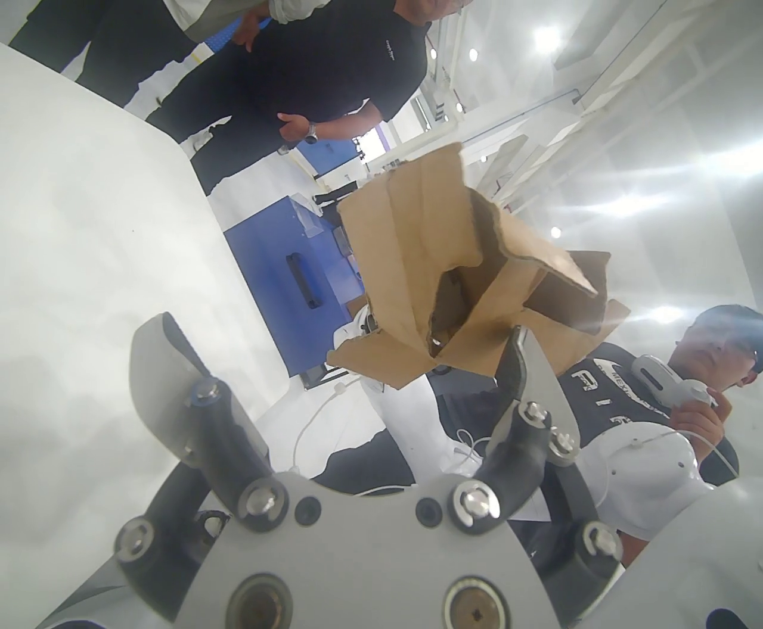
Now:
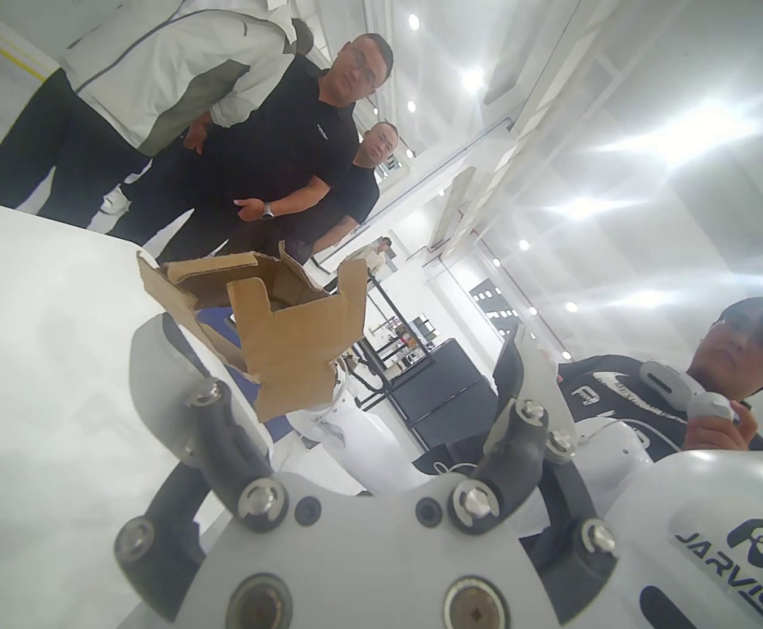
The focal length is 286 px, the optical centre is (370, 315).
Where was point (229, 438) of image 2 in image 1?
on the gripper
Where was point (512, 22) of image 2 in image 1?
out of view
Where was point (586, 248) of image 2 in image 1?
[619, 248]
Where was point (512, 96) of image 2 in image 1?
[586, 66]
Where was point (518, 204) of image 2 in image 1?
[562, 187]
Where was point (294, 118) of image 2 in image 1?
[362, 28]
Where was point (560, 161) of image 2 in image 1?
[618, 150]
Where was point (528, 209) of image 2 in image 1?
[570, 195]
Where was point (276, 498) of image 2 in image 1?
on the gripper
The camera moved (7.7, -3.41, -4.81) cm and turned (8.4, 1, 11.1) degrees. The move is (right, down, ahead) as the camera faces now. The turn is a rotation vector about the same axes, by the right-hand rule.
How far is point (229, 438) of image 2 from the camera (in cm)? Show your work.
Same point in image 1: it moves with the camera, so can't triangulate
Estimated depth ≈ 6.9 cm
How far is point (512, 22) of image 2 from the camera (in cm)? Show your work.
Same point in image 1: out of view, so can't triangulate
Estimated depth ≈ 347.2 cm
